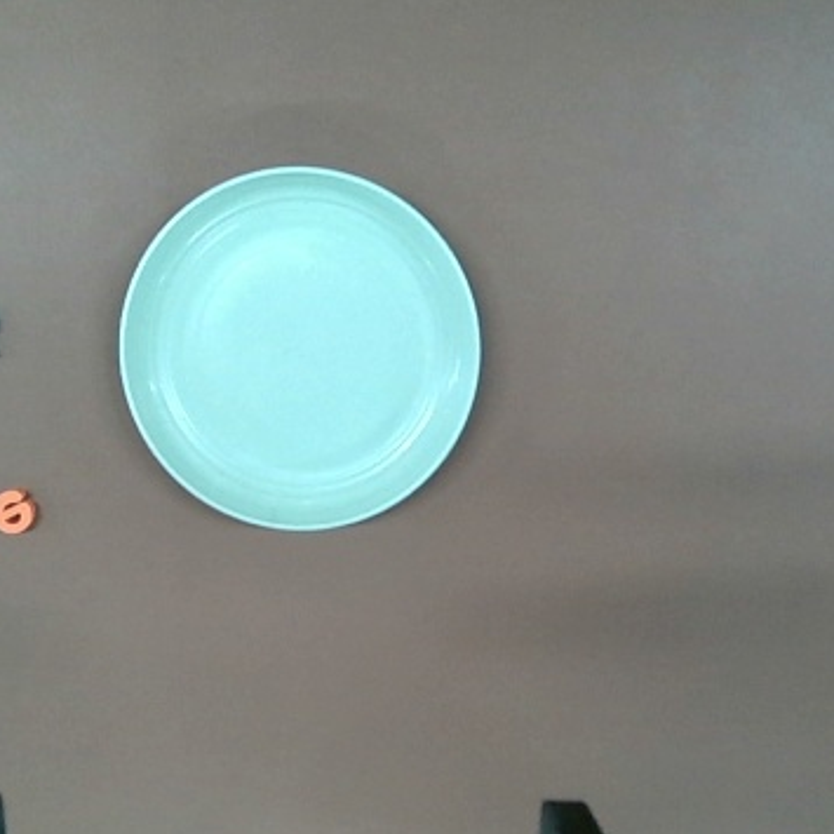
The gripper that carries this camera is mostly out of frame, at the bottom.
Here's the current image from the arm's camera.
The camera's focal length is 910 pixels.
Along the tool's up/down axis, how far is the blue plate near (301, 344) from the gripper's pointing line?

Around 10.1cm up, I think.

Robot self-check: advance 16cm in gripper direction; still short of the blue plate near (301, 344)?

yes

